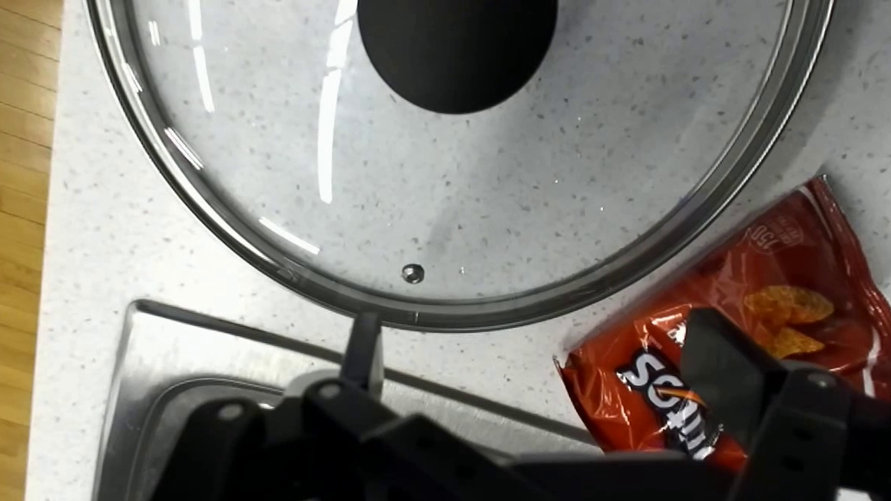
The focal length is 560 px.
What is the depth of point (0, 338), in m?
1.314
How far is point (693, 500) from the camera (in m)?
0.084
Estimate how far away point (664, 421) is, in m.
0.254
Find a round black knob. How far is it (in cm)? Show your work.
Position in the image: (455, 51)
Edges: (369, 56), (543, 56)
Apparent size = 543 - 369 = 174 px
Real size ≈ 5.2 cm
Distance = focal length * real size / apparent size = 560 * 5.2 / 174 = 16.7 cm
